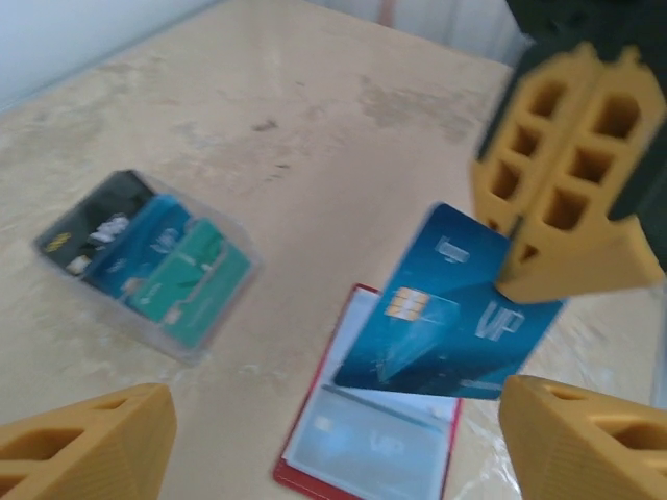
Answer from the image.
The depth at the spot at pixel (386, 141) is 47cm.
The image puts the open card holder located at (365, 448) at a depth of 26cm.
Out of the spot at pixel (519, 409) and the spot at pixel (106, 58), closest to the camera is the spot at pixel (519, 409).
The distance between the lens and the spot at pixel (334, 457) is 26cm.
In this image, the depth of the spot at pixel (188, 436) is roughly 27cm.
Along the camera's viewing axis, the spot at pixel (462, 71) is 57cm out.
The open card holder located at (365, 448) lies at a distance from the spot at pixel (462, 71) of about 52cm.
